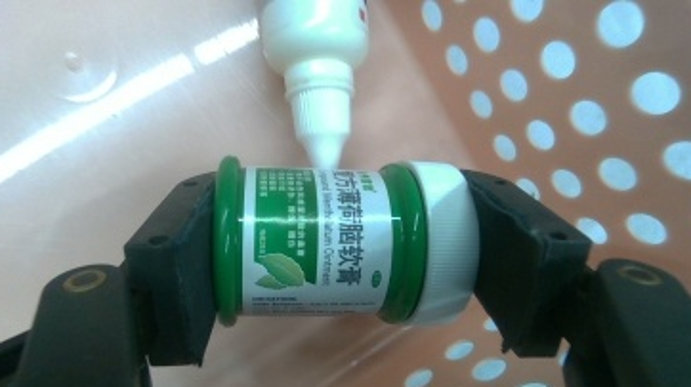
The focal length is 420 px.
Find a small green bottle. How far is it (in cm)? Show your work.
Position in the image: (342, 243)
Opposite edges: (212, 241), (478, 241)
Span in the image = 478 - 212 = 266 px
True span ≈ 5.2 cm
Depth = focal length * true span / span in the image = 420 * 5.2 / 266 = 8.2 cm
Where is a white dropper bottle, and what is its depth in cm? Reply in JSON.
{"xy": [314, 31], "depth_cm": 10.8}
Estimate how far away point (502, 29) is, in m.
0.103
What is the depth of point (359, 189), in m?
0.083
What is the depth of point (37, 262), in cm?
12.5
